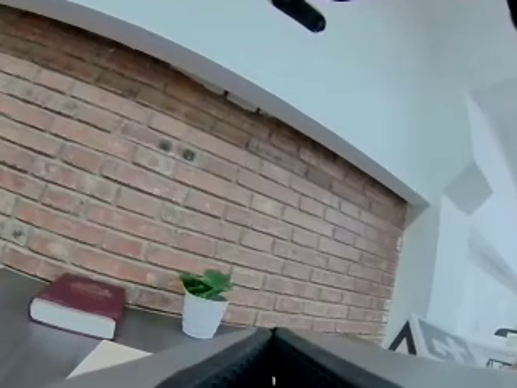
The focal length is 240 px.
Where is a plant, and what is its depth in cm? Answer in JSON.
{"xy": [213, 284], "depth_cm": 57.5}
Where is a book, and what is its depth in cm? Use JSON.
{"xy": [77, 303], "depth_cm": 35.6}
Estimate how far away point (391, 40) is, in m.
1.036
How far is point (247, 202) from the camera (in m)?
0.758
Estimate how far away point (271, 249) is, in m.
0.792
